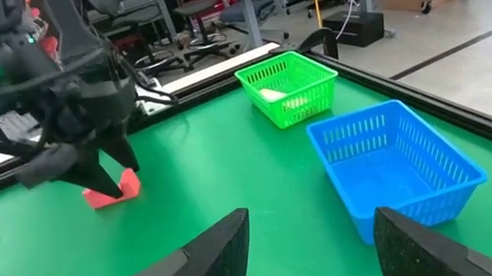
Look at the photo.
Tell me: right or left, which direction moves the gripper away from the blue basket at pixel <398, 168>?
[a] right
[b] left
[b]
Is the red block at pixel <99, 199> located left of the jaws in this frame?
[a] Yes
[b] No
[a]
